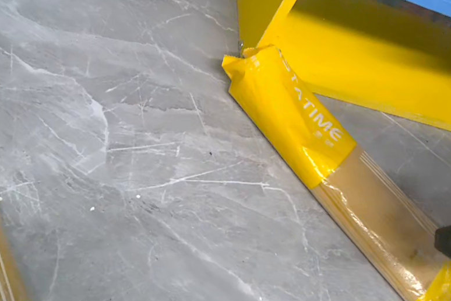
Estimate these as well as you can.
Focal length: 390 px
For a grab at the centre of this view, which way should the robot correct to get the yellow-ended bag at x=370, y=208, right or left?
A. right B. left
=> A
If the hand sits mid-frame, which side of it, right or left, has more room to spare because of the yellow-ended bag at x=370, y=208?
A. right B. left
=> B
